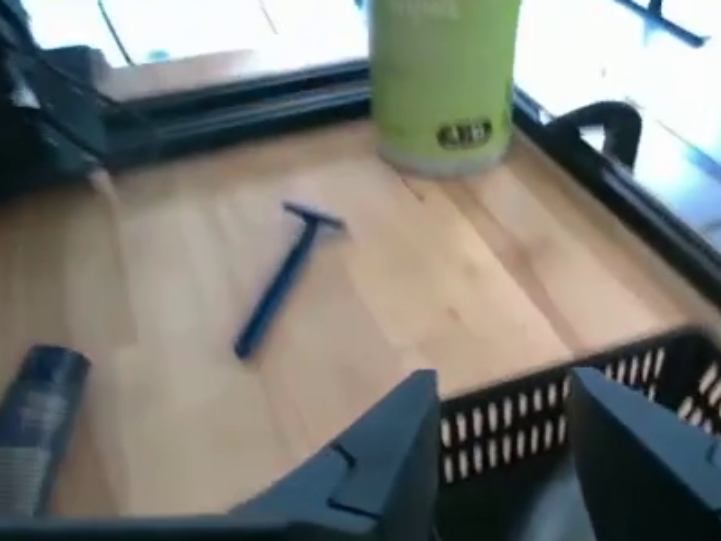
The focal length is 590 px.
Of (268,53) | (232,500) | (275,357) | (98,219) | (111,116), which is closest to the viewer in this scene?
(232,500)

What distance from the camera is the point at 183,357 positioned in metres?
0.321

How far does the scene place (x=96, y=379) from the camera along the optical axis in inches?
12.40

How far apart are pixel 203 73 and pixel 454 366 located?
0.367 m

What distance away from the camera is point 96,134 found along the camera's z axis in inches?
17.47

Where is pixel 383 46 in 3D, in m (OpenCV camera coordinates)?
(0.016, -0.142, 0.379)

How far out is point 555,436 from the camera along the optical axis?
0.824 feet

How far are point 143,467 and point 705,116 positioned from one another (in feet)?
7.842

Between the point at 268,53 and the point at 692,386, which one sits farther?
the point at 268,53

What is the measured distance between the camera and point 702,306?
1.026 ft

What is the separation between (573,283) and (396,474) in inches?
11.70

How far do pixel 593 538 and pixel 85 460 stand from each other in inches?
8.71

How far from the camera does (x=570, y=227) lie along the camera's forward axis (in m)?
0.374

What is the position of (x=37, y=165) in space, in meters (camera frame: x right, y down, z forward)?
(-0.208, -0.068, 0.423)

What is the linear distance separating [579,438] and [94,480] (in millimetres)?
244

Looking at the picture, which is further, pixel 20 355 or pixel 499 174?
pixel 499 174

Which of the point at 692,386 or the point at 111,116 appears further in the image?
the point at 111,116

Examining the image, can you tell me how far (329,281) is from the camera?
353mm

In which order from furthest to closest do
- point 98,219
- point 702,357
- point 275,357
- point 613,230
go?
point 98,219
point 613,230
point 275,357
point 702,357

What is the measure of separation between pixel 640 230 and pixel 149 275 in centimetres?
30.5

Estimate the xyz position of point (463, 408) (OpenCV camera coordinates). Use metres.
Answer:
(0.042, 0.055, 0.232)

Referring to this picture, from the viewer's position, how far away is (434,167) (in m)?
0.415

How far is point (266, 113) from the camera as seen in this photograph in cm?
47.3
